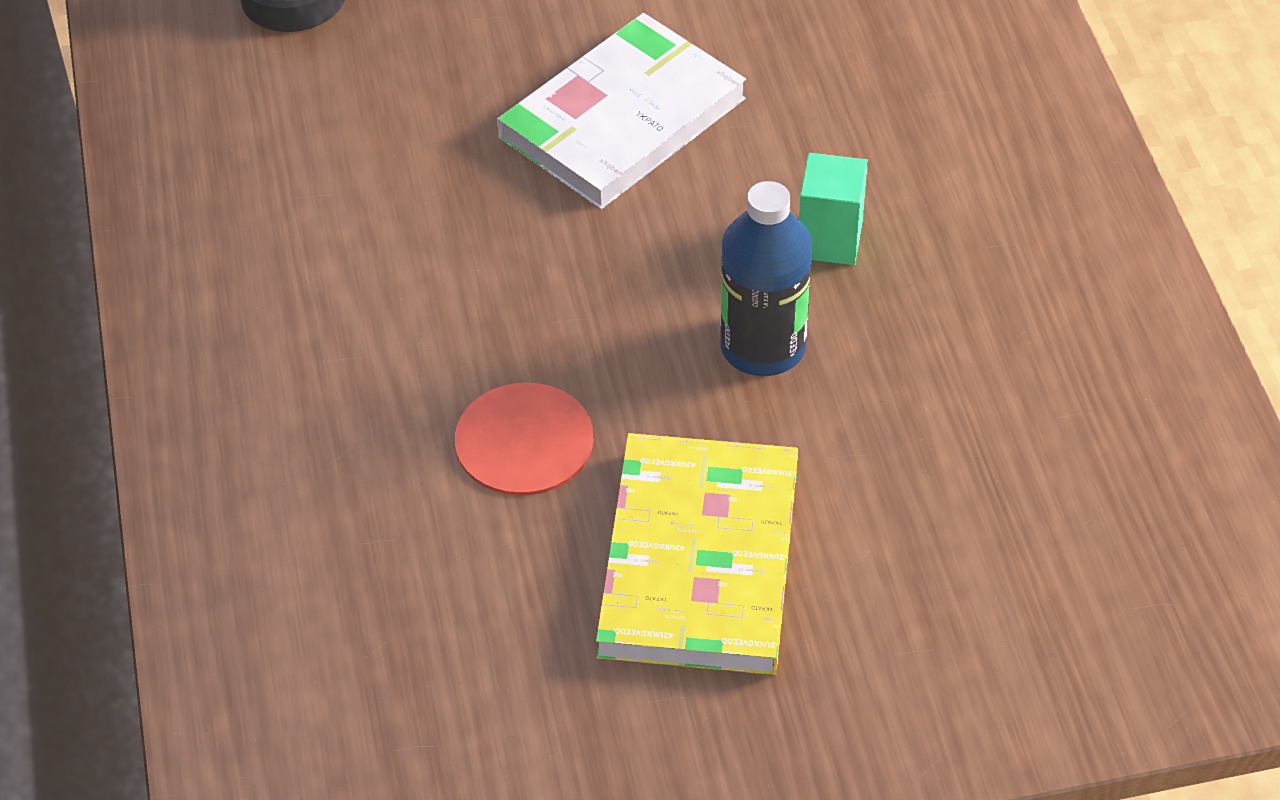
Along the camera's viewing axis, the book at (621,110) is 200 cm out.
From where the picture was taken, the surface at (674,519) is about 175 cm away.
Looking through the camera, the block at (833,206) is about 188 cm away.
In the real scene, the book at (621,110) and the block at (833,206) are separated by 22 cm, point to point.
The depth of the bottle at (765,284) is 178 cm.
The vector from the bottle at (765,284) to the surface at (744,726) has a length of 32 cm.
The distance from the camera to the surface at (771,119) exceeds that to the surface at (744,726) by 36 cm.
